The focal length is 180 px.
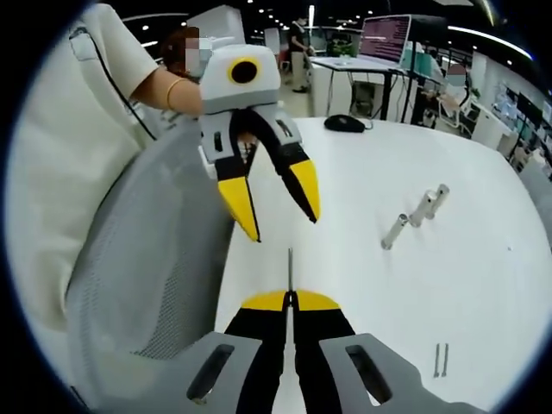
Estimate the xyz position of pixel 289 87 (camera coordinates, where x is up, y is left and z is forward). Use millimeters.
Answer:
(2661, -89, 3313)

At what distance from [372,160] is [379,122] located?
0.235 metres

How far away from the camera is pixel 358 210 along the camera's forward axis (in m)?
0.266

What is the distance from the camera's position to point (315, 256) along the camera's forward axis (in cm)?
22.7

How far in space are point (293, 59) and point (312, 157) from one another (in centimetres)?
353.0

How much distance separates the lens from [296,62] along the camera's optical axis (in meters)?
2.620

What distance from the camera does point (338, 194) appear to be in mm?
291

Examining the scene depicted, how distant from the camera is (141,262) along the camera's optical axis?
16.3 cm

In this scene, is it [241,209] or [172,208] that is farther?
[172,208]

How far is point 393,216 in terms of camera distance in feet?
0.825

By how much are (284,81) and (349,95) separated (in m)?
3.020

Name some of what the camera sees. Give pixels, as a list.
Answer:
- thin cotter pin (291,268)
- grey mesh chair (147,260)

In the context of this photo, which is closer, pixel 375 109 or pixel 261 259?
pixel 261 259

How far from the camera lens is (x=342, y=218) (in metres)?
0.260

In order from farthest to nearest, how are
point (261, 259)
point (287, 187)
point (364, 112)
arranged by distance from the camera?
1. point (364, 112)
2. point (261, 259)
3. point (287, 187)

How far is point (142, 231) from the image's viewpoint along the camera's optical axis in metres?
0.173

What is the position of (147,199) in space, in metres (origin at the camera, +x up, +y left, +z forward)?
(0.014, 0.175, 0.182)

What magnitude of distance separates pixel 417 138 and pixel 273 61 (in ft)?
1.620
